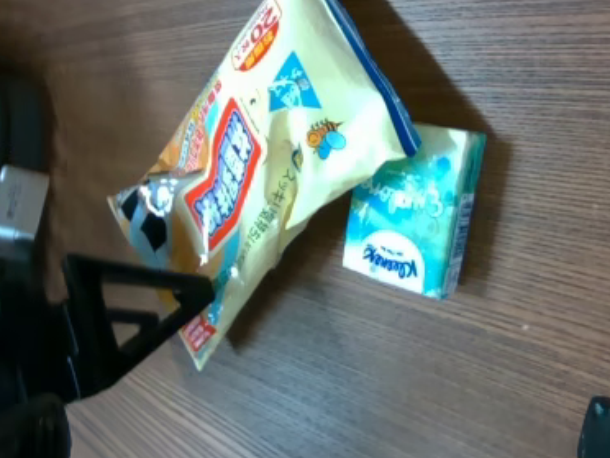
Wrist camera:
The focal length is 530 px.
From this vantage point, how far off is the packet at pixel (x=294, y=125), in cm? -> 24.5
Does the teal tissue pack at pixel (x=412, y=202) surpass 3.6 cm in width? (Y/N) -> Y.
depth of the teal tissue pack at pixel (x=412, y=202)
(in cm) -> 23.4
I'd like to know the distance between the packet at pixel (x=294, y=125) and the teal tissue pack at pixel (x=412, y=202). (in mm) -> 65
